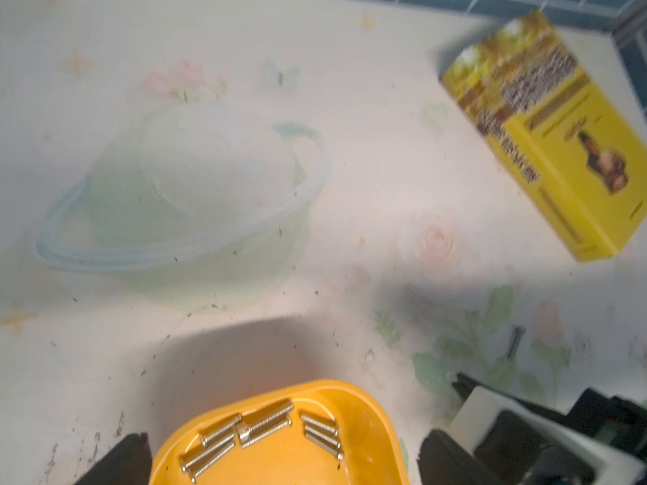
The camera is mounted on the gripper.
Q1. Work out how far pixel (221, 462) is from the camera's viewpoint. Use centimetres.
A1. Approximately 21.7 centimetres.

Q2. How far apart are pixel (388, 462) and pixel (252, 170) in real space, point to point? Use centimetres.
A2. I get 25.3 centimetres.

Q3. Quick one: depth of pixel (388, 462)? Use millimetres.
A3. The camera is 210 millimetres from pixel (388, 462).

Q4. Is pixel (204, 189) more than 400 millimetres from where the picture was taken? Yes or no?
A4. No.

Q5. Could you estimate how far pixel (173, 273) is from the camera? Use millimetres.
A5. The depth is 244 millimetres.

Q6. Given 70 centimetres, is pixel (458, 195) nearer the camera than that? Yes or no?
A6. Yes.

